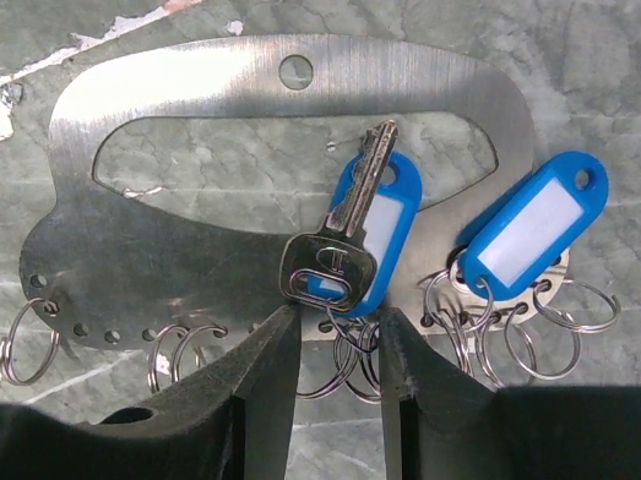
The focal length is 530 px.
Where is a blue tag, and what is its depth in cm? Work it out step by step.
Position in the image: (554, 206)
Edge pixels: (472, 291), (599, 161)
Size in the image = sqrt((599 - 472)^2 + (291 - 161)^2) = 182 px
True size: about 4.9 cm
Distance from the camera = focal length * true size / size in the image = 530 * 4.9 / 182 = 14.3 cm
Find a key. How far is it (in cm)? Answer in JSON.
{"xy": [326, 255], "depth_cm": 14.1}
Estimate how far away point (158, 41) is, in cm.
12.3
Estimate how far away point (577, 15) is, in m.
0.130
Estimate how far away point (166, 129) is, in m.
0.131
